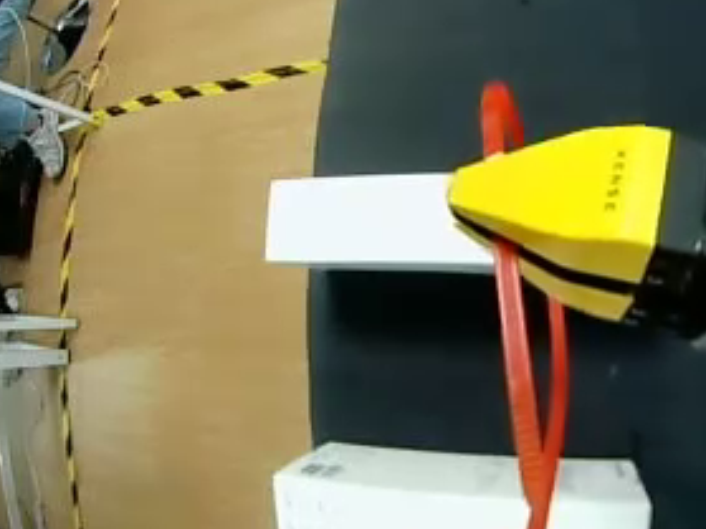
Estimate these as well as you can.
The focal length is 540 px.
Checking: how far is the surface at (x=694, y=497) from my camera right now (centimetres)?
around 36.0 centimetres
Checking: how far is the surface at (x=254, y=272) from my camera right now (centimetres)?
around 145.6 centimetres
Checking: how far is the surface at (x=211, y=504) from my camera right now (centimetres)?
around 148.3 centimetres
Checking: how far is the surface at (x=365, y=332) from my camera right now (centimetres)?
around 48.9 centimetres
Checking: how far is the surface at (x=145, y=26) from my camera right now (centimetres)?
around 180.0 centimetres
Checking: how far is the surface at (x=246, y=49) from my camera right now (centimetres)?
around 156.6 centimetres
